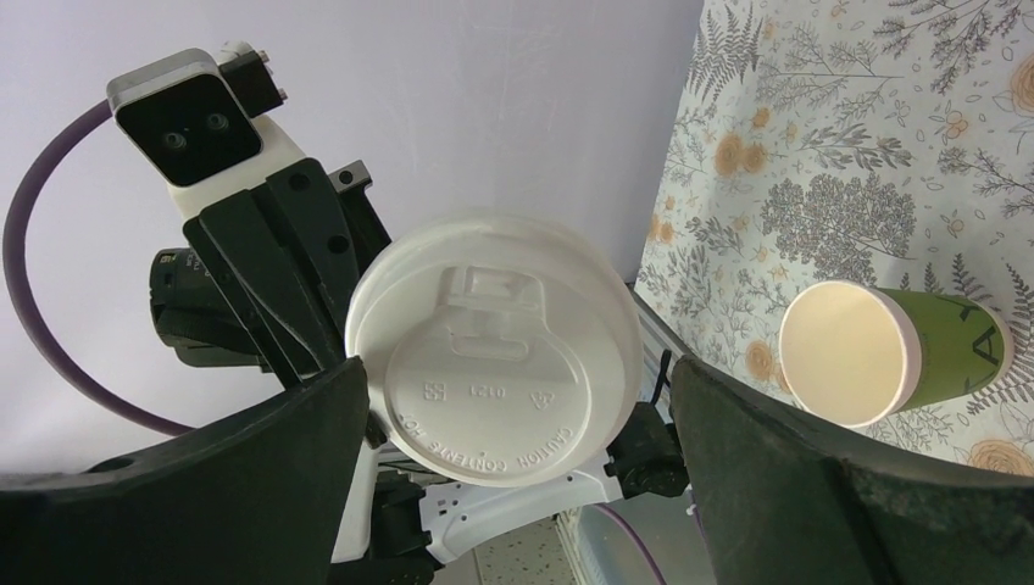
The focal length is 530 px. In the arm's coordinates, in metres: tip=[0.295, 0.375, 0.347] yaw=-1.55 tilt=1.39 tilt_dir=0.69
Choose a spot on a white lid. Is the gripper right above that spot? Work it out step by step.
White lid: pixel (493, 326)
Where the gripper would land: (519, 363)
Gap right in the picture ~ 0.004 m
Gap up in the picture ~ 0.011 m
Picture right, in the arm's axes = (cos(yaw), sin(yaw)) = (cos(-1.55), sin(-1.55)) = (0.021, -1.000)
Picture up, in the arm's axes = (-sin(yaw), cos(yaw)) = (1.000, 0.021)
Move = gap right * picture right + gap up * picture up = 0.004 * (0.021, -1.000) + 0.011 * (1.000, 0.021) = (0.011, -0.004) m
New position = tip + move = (0.295, 0.375) + (0.011, -0.004) = (0.306, 0.371) m
Length of the move = sqrt(0.011**2 + (-0.004)**2) = 0.012 m
Lined up (within 0.02 m)? 0.012 < 0.02, so yes
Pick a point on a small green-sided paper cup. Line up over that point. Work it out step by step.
Small green-sided paper cup: pixel (888, 350)
Where the gripper would land: (519, 363)
Gap right in the picture ~ -0.075 m, after correcting for the viewing angle (in raw pixels, the point is right of the landing spot)
Gap up in the picture ~ -0.010 m, after correcting for the viewing angle (in raw pixels, the point is above the landing spot)
Picture right, in the arm's axes = (cos(yaw), sin(yaw)) = (cos(-1.55), sin(-1.55)) = (0.021, -1.000)
Picture up, in the arm's axes = (-sin(yaw), cos(yaw)) = (1.000, 0.021)
Move = gap right * picture right + gap up * picture up = -0.075 * (0.021, -1.000) + (-0.010) * (1.000, 0.021) = (-0.012, 0.075) m
New position = tip + move = (0.295, 0.375) + (-0.012, 0.075) = (0.283, 0.450) m
Length of the move = sqrt((-0.012)**2 + 0.075**2) = 0.076 m
Already lined up (within 0.02 m)? 0.076 >= 0.02, so no
